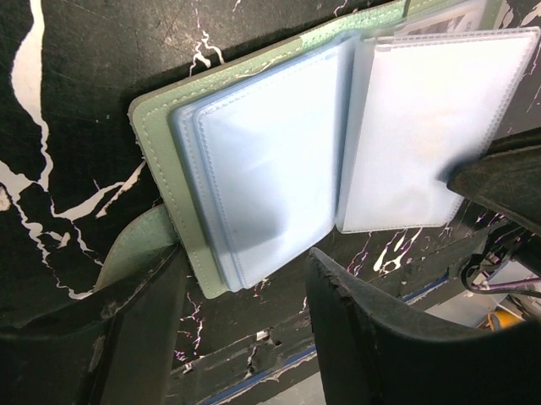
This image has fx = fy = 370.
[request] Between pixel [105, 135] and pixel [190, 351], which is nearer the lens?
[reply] Pixel [105, 135]
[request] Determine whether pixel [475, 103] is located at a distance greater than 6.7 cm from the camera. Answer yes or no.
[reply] Yes
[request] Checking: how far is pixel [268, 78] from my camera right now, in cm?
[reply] 11.2 cm
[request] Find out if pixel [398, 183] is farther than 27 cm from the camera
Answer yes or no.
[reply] No
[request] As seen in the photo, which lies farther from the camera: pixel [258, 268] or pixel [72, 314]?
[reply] Pixel [258, 268]
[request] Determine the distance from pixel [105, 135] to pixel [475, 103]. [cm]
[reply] 12.5 cm
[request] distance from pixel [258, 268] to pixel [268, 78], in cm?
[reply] 8.6 cm
